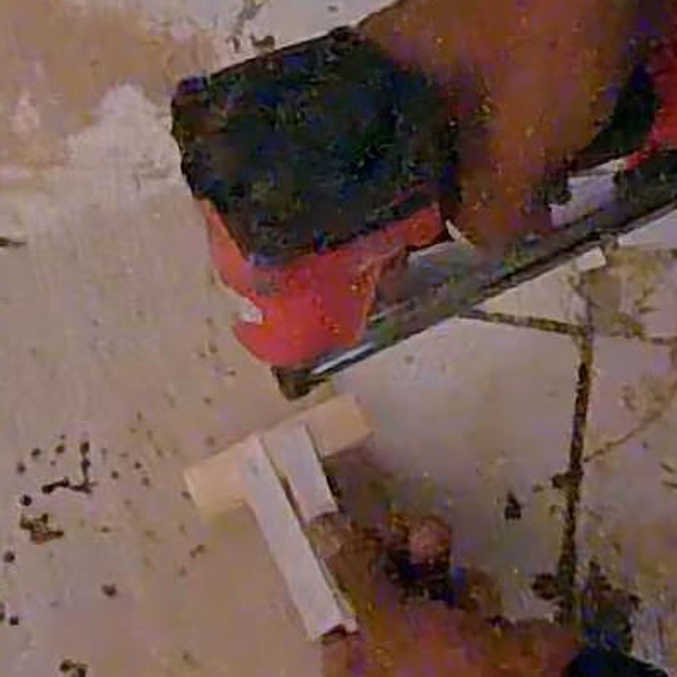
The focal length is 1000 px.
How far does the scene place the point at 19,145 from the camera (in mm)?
510

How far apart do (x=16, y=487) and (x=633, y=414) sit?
269 mm

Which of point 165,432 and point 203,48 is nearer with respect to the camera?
point 165,432

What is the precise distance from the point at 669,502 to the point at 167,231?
0.862 ft

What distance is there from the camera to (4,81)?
51.9cm

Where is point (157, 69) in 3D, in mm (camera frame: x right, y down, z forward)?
(-92, -138, 513)

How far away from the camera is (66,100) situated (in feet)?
1.687

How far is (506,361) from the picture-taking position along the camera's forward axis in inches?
18.28

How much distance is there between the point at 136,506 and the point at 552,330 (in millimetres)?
198

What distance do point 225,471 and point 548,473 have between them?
142 mm

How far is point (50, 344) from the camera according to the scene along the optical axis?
0.471m

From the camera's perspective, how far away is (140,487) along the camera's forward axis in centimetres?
43.7

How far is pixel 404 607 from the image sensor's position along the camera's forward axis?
0.430 metres

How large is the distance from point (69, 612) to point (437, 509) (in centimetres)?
15.4

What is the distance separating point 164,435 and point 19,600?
0.083 meters

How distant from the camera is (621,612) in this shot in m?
0.428

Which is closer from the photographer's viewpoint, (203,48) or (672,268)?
(672,268)

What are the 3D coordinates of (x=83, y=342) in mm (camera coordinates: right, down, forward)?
(-113, 1, 468)

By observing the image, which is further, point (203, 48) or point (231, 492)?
point (203, 48)

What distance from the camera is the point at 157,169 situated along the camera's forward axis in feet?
1.635

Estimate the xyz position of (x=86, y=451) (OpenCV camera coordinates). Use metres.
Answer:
(-0.105, 0.046, 0.446)
